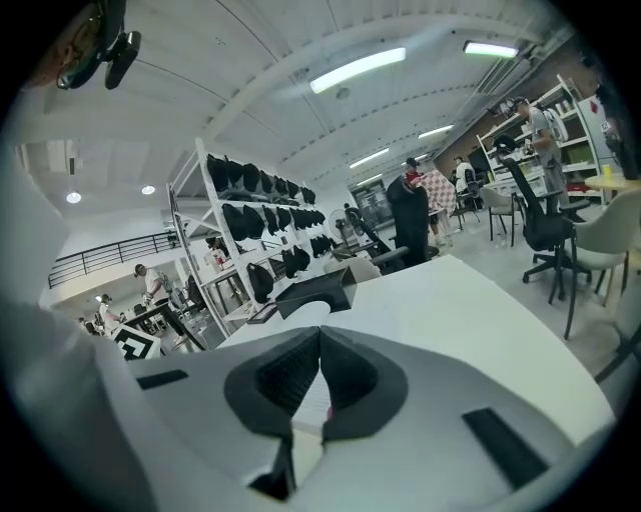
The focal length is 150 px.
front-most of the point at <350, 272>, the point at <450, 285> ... the point at <450, 285>
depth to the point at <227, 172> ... 0.8 m
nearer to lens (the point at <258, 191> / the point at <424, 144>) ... the point at <258, 191>
